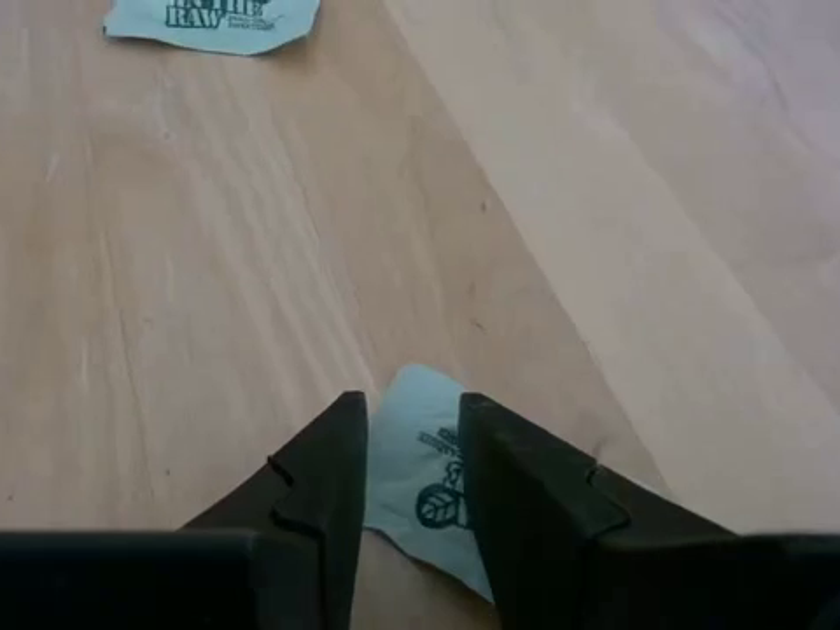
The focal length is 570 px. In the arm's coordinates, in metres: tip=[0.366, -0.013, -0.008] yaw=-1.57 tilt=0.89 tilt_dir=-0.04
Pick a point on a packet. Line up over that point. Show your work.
Packet: pixel (408, 401)
Going straight down, the gripper lands at: (408, 426)
Error right in the image: about 0.000 m
Error up in the image: about 0.006 m
Image right, in the arm's axes = (cos(yaw), sin(yaw)) = (cos(-1.57), sin(-1.57)) = (0.001, -1.000)
Image up, in the arm's axes = (-sin(yaw), cos(yaw)) = (1.000, 0.001)
Move = error right * image right + error up * image up = 0.000 * (0.001, -1.000) + 0.006 * (1.000, 0.001) = (0.006, 0.000) m
New position = tip + move = (0.366, -0.013) + (0.006, 0.000) = (0.372, -0.013) m
Distance to move = sqrt(0.006^2 + 0.000^2) = 0.006 m
Already lined up (within 0.02 m)? 0.006 < 0.02, so yes
